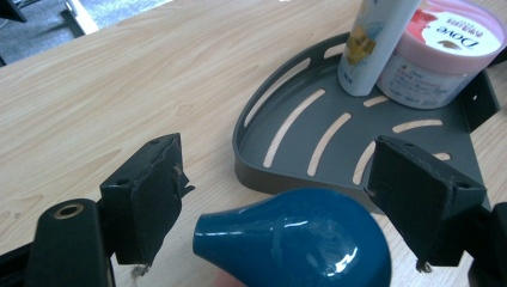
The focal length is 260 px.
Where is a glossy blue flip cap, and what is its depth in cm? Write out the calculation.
Position in the image: (301, 239)
Opposite edges: (194, 237), (384, 237)
Size in pixels = 384 - 194 = 190 px
True size ≈ 4.8 cm
Depth = focal length × true size / size in pixels = 260 × 4.8 / 190 = 6.6 cm
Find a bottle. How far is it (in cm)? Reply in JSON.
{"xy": [384, 14], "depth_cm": 20.7}
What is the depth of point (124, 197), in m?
0.066
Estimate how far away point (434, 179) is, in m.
0.071
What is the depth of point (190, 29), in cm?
34.9
